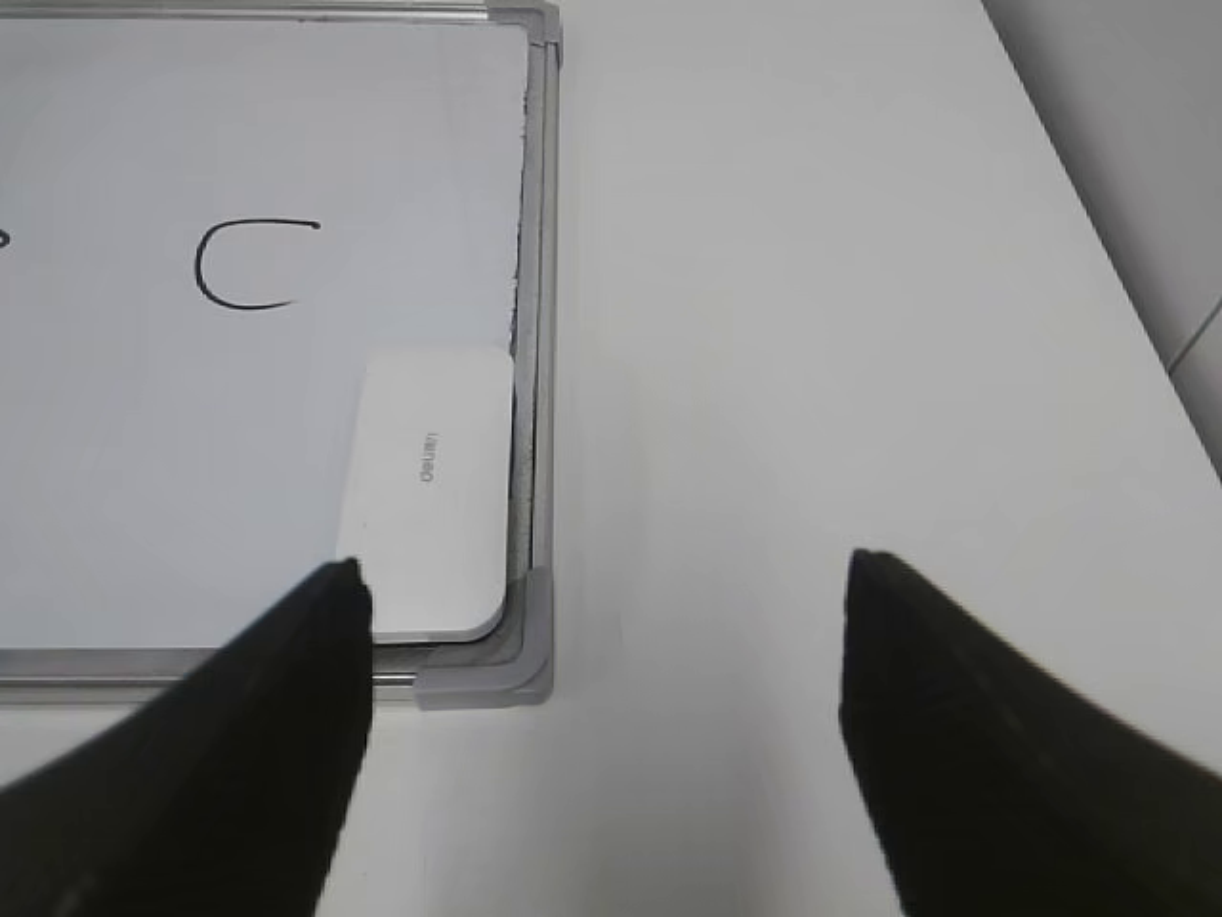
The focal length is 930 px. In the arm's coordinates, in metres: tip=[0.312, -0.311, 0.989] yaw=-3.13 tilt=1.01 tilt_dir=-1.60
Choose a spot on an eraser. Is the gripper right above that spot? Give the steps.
Eraser: pixel (428, 488)
Where the gripper would land: (561, 880)
Offset right in the image ~ -0.052 m
Offset up in the image ~ 0.135 m
Image right, in the arm's axes = (cos(yaw), sin(yaw)) = (cos(-3.13), sin(-3.13)) = (-1.000, -0.012)
Image up, in the arm's axes = (-sin(yaw), cos(yaw)) = (0.012, -1.000)
Move = offset right * image right + offset up * image up = -0.052 * (-1.000, -0.012) + 0.135 * (0.012, -1.000) = (0.054, -0.134) m
Goal = tip + move = (0.312, -0.311) + (0.054, -0.134) = (0.366, -0.445) m
Distance to move = sqrt(0.054**2 + (-0.134)**2) = 0.144 m
Lined up (within 0.02 m)? 0.144 >= 0.02, so no
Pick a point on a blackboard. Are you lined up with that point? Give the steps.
Blackboard: pixel (117, 480)
Where the gripper would land: (561, 880)
Offset right in the image ~ -0.179 m
Offset up in the image ~ 0.150 m
Image right, in the arm's axes = (cos(yaw), sin(yaw)) = (cos(-3.13), sin(-3.13)) = (-1.000, -0.012)
Image up, in the arm's axes = (-sin(yaw), cos(yaw)) = (0.012, -1.000)
Move = offset right * image right + offset up * image up = -0.179 * (-1.000, -0.012) + 0.150 * (0.012, -1.000) = (0.181, -0.148) m
Goal = tip + move = (0.312, -0.311) + (0.181, -0.148) = (0.493, -0.459) m
Distance to move = sqrt(0.181**2 + (-0.148)**2) = 0.234 m
Lined up (within 0.02 m)? 0.234 >= 0.02, so no
